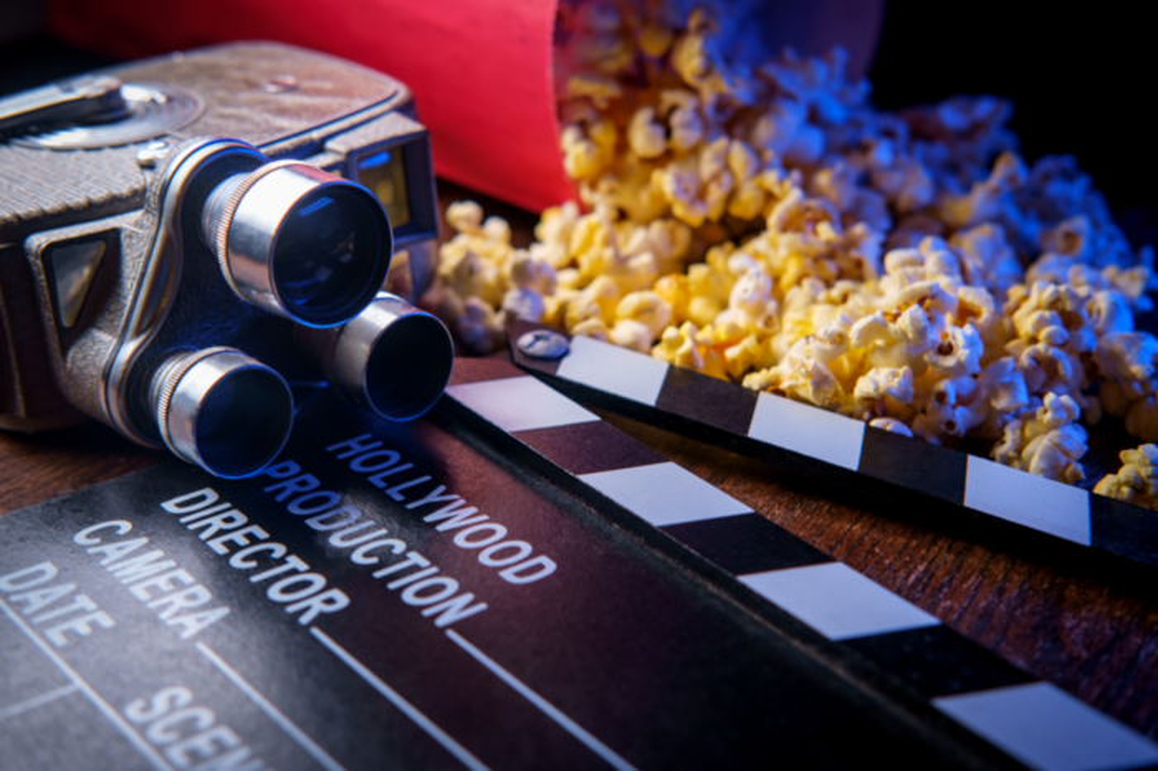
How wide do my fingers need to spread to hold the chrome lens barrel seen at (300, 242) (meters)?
0.029 m wide.

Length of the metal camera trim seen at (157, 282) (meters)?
I make the metal camera trim seen at (157, 282) about 0.059 m.

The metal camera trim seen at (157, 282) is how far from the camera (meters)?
It's about 0.269 m away.

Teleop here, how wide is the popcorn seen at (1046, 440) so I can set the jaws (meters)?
About 0.019 m across.

